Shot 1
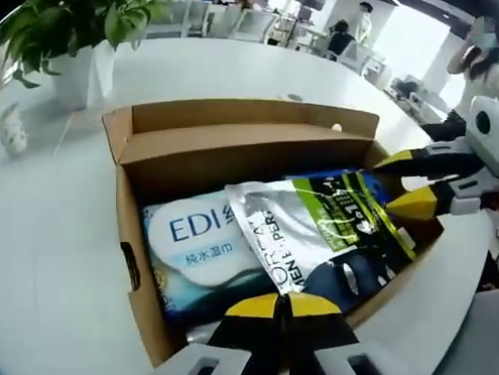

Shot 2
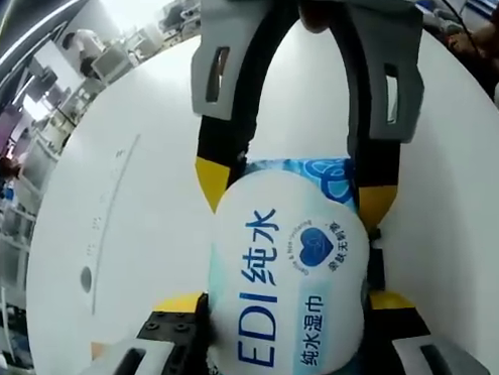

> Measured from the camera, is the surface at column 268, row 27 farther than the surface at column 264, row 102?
no
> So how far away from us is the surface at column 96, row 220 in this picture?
26.3 cm
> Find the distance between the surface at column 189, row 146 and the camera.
25.0 cm
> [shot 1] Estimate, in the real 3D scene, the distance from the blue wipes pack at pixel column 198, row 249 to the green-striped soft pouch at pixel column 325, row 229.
9.7 cm
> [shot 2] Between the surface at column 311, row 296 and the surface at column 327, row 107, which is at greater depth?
the surface at column 327, row 107
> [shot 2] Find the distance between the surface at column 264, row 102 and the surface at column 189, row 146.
10.4 cm
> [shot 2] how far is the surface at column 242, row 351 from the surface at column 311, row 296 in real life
4.1 cm
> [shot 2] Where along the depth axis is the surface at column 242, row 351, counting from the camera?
7.4 cm
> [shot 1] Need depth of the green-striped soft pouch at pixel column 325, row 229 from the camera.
16.0 cm
